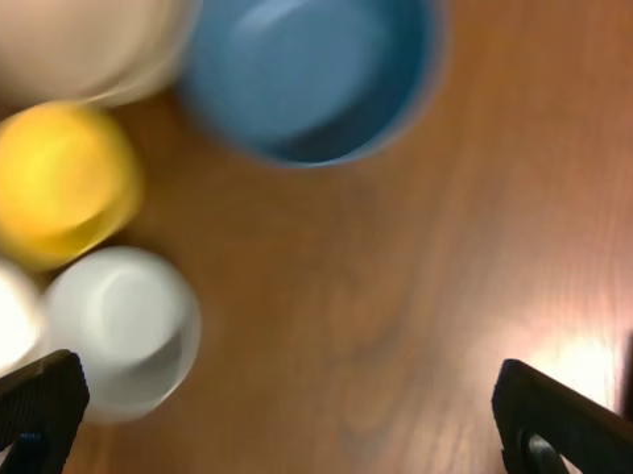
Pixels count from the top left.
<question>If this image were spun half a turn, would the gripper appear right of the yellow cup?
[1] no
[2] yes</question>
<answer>1</answer>
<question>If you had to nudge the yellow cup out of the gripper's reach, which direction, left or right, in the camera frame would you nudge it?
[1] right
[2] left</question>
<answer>2</answer>
